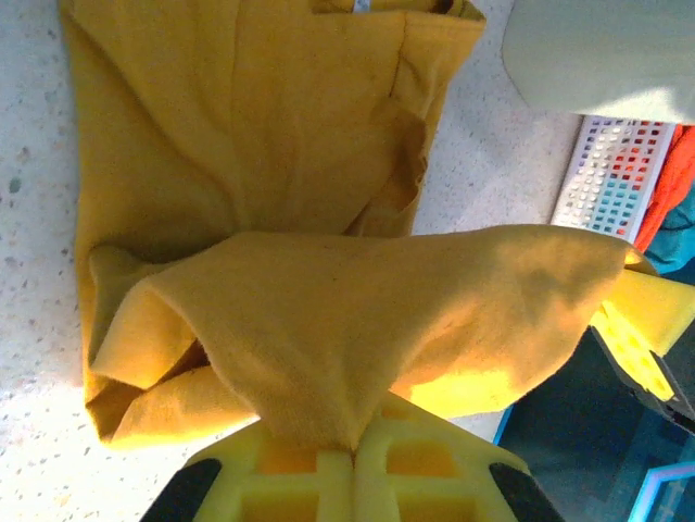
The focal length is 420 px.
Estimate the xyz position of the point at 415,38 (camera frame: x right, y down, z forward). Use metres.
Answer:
(0.041, -0.132, 0.251)

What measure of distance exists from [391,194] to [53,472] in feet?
0.750

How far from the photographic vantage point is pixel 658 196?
505 millimetres

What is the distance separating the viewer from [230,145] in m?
0.198

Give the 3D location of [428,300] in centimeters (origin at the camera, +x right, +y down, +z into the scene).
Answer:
(2.0, 1.0, 10.4)

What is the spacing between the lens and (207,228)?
19.6cm

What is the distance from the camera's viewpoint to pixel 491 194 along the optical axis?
421 millimetres

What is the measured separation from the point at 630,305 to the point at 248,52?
0.674ft

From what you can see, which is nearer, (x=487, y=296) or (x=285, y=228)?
(x=487, y=296)

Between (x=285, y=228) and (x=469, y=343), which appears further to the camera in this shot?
(x=285, y=228)

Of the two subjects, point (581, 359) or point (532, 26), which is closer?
point (532, 26)

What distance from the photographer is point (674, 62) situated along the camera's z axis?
0.928 ft

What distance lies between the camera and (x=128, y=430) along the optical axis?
161 millimetres

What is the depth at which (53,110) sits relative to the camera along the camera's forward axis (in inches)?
5.86

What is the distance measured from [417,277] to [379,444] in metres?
0.053

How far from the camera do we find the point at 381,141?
263 millimetres

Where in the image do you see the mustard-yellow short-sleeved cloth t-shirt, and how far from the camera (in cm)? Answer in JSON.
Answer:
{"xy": [272, 131], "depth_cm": 21.2}

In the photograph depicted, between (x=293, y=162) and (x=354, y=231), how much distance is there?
0.062 meters
